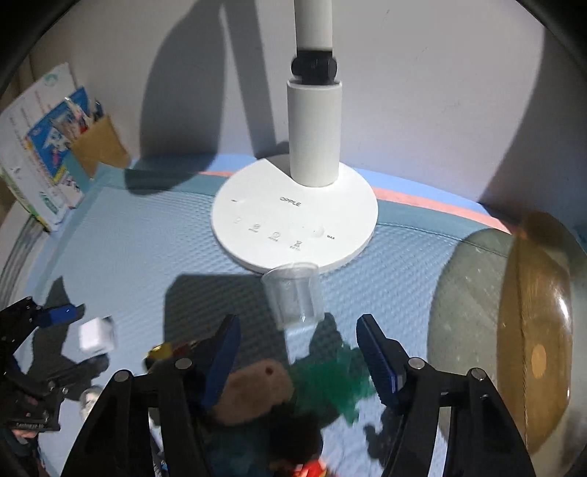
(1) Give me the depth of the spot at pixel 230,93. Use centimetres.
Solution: 21.5 centimetres
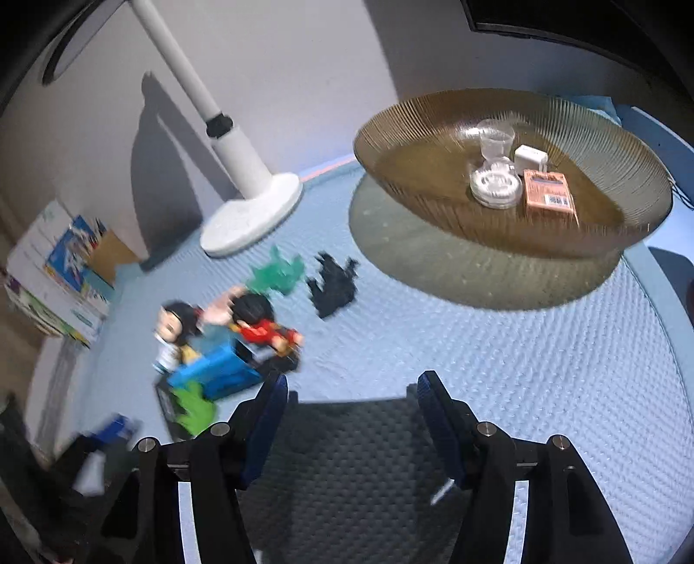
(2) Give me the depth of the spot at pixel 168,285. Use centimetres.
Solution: 32.0 centimetres
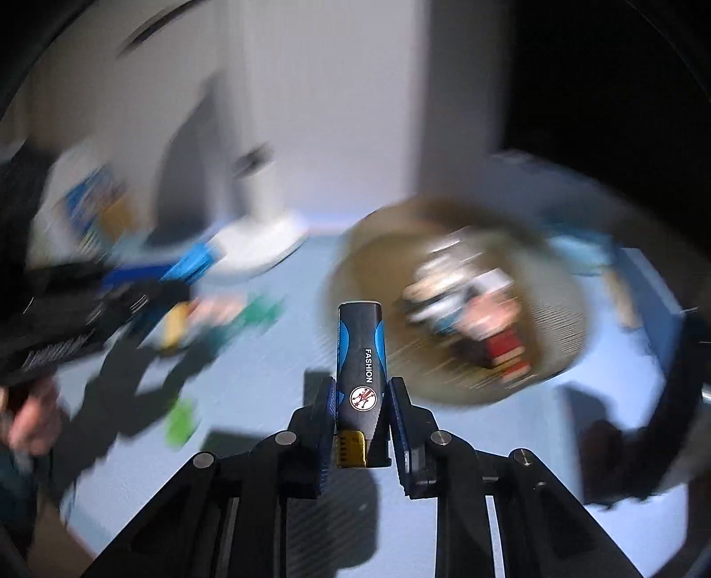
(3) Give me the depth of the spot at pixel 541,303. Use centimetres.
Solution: 27.5 centimetres
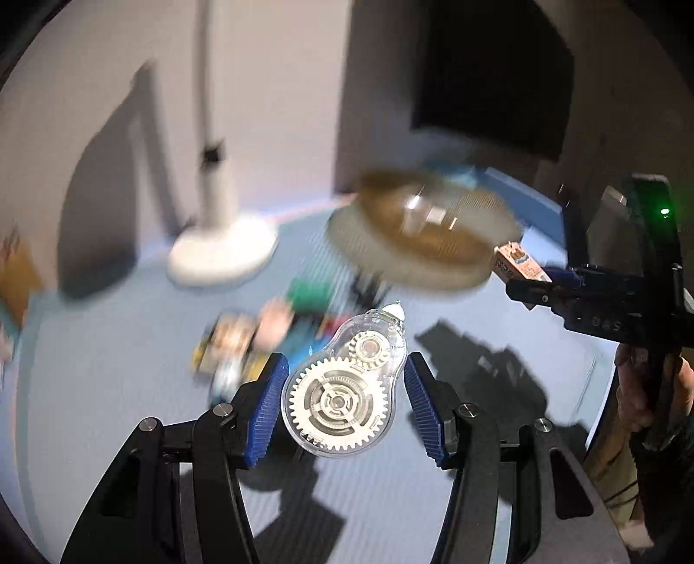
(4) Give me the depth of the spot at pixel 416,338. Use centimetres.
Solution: 27.0 centimetres
